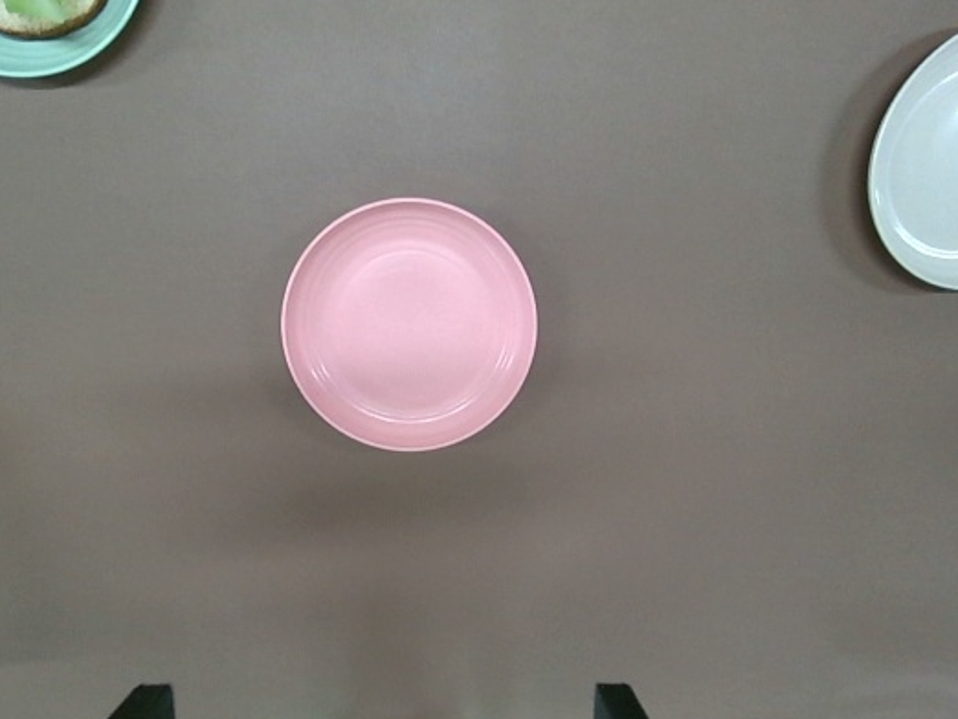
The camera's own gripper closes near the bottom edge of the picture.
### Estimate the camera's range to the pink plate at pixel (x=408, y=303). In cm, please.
56.8

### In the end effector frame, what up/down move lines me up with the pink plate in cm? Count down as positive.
-12.8

